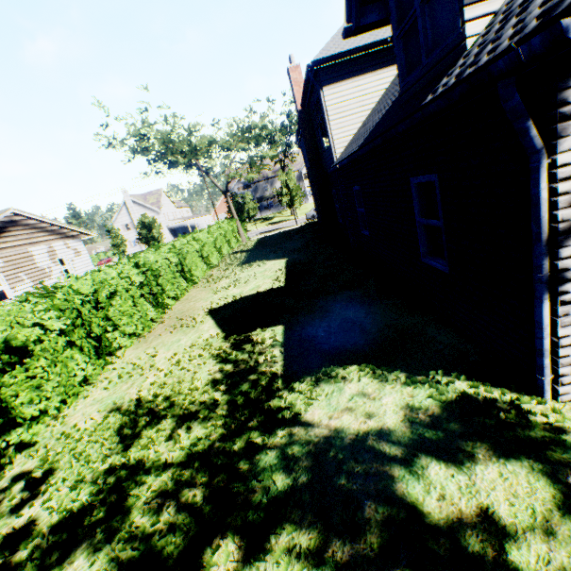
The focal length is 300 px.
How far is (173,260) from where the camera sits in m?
13.9

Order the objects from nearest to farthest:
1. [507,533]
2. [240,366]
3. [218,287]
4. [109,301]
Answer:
[507,533], [240,366], [109,301], [218,287]

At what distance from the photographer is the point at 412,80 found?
4977 mm

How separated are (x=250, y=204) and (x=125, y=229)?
31.8 meters

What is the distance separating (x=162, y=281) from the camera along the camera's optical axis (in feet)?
41.2

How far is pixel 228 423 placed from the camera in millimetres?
4398

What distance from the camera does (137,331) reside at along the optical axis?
390 inches

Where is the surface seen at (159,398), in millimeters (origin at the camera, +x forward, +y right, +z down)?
(5850, -2456, 2210)

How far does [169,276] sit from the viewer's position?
13421 mm

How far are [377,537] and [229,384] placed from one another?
3.80m

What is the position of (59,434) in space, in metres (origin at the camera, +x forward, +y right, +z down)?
(5.60, -4.19, 2.78)

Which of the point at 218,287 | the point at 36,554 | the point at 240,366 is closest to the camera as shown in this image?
the point at 36,554

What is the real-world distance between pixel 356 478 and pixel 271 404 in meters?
2.04

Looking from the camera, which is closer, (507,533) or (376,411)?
(507,533)

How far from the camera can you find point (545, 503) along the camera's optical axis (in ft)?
6.94

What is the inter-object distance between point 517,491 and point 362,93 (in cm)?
1246

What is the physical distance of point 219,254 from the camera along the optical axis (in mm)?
21826

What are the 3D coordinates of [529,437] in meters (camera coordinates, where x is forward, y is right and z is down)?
(2.69, 2.22, 1.39)

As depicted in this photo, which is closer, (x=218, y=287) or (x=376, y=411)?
(x=376, y=411)

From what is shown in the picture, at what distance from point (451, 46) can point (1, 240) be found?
70.8 feet

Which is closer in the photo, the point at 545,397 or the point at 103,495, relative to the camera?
the point at 545,397

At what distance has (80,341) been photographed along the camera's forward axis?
7.55 m

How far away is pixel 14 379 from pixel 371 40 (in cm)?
1393
